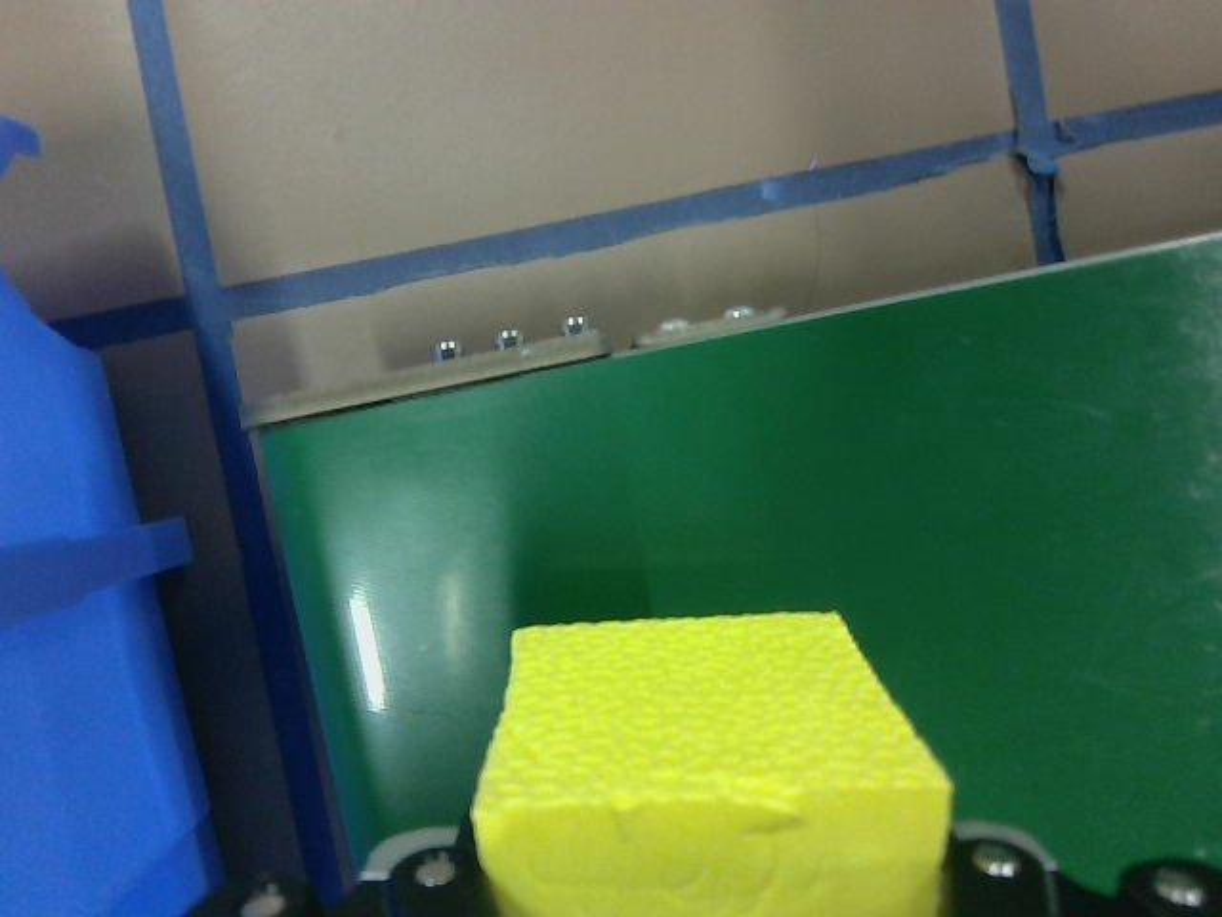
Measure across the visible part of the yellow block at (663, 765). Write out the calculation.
Real size ~ 6.1 cm
Edges: (485, 765), (938, 765)
Size in pixels = 938 - 485 = 453 px
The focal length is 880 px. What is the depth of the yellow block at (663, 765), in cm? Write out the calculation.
Distance from the camera = focal length * real size / size in pixels = 880 * 6.1 / 453 = 11.8 cm
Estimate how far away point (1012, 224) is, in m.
0.253
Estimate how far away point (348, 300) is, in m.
0.255
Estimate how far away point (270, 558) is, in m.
0.257
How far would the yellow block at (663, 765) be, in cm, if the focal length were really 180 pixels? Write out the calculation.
Distance from the camera = focal length * real size / size in pixels = 180 * 6.1 / 453 = 2.4 cm
